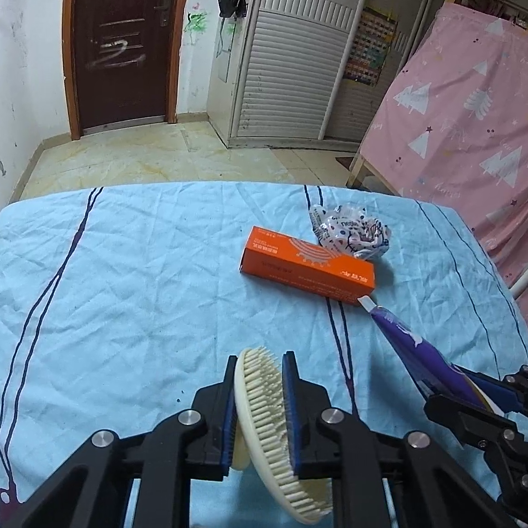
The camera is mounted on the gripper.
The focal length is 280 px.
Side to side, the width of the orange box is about 3.2 centimeters.
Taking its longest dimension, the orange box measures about 9.1 centimeters.
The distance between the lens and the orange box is 18.0 centimeters.
